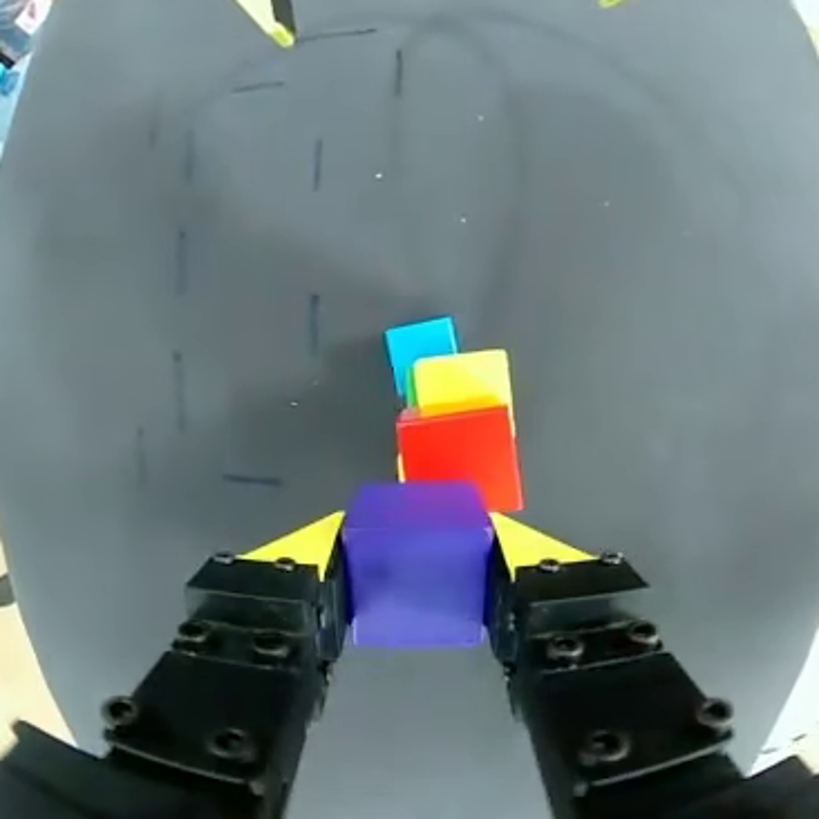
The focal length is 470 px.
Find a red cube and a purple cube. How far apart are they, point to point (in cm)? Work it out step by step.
Red cube: pixel (466, 444), depth ≈ 12.3 cm
Purple cube: pixel (417, 538), depth ≈ 8.4 cm
Difference across the image ≈ 1.7 cm
Depth difference = 12.3 − 8.4 = 3.9 cm
Distance = √(difference across the image² + depth difference²) = √(1.7² + 3.9²) = 4.3 cm
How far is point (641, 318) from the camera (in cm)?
23.5
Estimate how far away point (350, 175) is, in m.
0.245
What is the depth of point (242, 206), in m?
0.248
